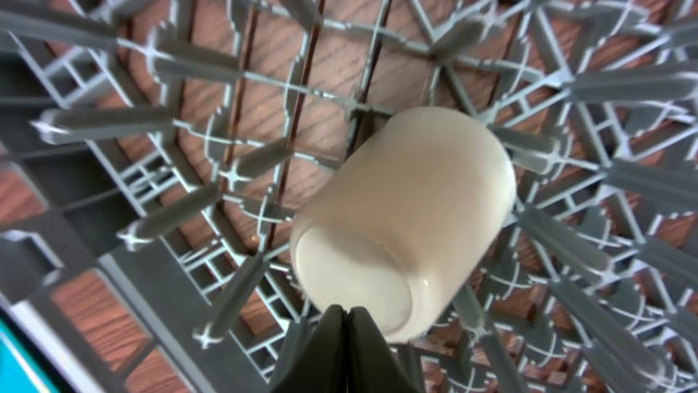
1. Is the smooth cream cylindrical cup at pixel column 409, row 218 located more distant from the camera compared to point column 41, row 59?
No
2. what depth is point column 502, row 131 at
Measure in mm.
That's 167 mm.
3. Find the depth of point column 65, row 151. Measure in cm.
Depth: 20 cm.
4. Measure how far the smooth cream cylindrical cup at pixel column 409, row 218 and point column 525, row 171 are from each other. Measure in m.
0.13 m or so.
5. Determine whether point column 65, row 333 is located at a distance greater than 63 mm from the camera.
Yes
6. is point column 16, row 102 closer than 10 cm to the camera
No
